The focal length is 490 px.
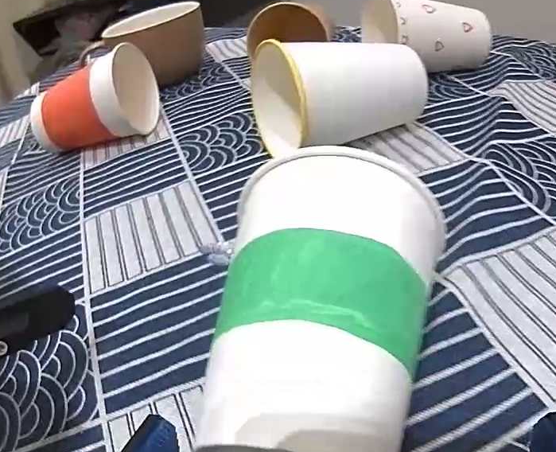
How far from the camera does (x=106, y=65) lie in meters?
0.331

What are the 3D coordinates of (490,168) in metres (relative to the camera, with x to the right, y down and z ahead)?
(0.116, -0.034, 0.253)

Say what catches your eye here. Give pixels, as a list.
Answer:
- green band (322, 317)

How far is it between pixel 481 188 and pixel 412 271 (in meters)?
0.128

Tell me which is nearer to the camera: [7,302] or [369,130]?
[7,302]

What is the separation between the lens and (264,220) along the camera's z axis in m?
0.144

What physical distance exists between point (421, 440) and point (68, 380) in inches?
5.80

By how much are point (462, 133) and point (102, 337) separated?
9.52 inches

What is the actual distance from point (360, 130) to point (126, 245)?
148 mm

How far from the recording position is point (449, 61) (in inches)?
14.09

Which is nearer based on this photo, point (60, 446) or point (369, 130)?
point (60, 446)

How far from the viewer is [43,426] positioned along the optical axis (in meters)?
0.174

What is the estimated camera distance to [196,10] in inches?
17.05

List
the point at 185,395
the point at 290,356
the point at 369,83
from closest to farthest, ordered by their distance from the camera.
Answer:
1. the point at 290,356
2. the point at 185,395
3. the point at 369,83

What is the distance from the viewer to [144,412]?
0.172 m

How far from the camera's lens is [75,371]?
19.5 centimetres

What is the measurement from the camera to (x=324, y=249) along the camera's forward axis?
12.9cm

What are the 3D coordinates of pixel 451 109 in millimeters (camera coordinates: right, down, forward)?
(119, -85, 324)
